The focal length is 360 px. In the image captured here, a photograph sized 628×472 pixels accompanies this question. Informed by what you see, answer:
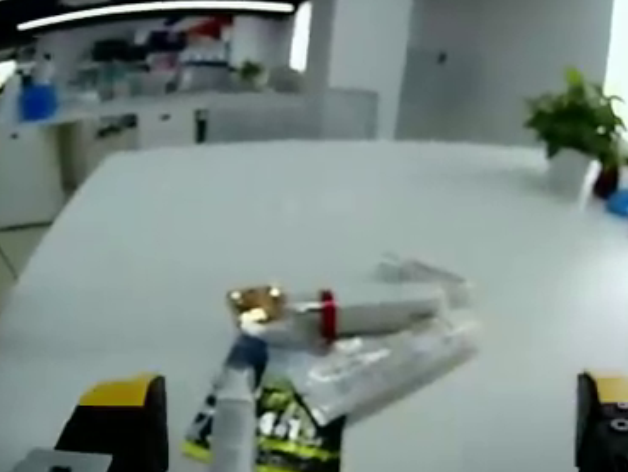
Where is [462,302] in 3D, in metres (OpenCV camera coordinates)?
(0.175, 0.081, 0.402)

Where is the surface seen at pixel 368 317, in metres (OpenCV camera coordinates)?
(0.052, 0.080, 0.345)

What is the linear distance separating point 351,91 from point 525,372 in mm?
1973

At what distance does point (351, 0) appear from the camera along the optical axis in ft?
7.726

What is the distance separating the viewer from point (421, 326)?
1.057 ft

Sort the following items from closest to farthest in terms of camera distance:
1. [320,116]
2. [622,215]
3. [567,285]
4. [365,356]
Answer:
[365,356] < [567,285] < [622,215] < [320,116]

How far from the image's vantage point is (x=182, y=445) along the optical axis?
0.741 ft

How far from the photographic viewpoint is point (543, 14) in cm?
192.7

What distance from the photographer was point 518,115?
2.397 meters

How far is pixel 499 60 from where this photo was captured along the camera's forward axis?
2.422m

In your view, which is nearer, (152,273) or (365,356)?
(365,356)

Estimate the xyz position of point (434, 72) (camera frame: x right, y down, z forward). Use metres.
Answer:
(1.147, -1.601, 3.132)

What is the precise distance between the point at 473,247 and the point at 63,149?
2951 mm

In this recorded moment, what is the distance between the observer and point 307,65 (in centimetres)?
292.7

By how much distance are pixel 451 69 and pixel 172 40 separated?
12.263ft

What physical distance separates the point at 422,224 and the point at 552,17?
100.06 inches

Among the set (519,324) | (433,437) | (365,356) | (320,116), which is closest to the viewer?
(433,437)

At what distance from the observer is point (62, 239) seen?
1.617ft

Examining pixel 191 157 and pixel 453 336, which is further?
pixel 191 157

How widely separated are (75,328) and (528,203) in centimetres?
90.6

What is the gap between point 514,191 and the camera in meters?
0.837

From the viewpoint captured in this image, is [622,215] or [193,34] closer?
[622,215]

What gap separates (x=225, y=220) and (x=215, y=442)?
0.423 meters
